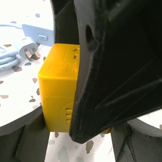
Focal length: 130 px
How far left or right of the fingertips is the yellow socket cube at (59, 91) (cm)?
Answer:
left by 1.1 cm
